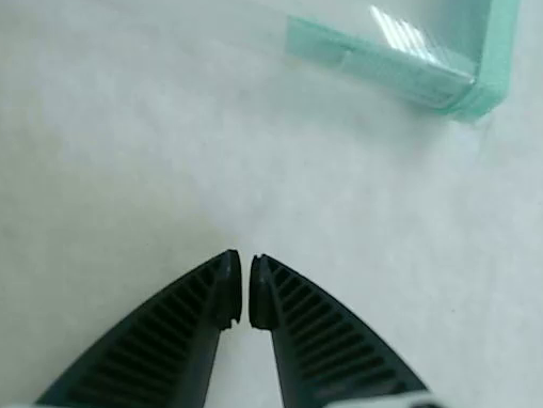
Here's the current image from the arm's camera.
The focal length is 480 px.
Estimate depth: the spot at (328, 323). Use a full sentence. The z-distance from the camera to the spot at (328, 323) is 10.7 cm.
Quick one: depth of the spot at (233, 28)? Use a full sentence. The picture puts the spot at (233, 28) at a depth of 18.8 cm.
How far does the spot at (289, 141) lie from the point of view of this shot? Use a full sentence. Seen from the camera, the spot at (289, 141) lies at a depth of 18.7 cm.
What is the depth value of the spot at (46, 52)? Use a full sentence. The camera is separated from the spot at (46, 52) by 17.7 cm.
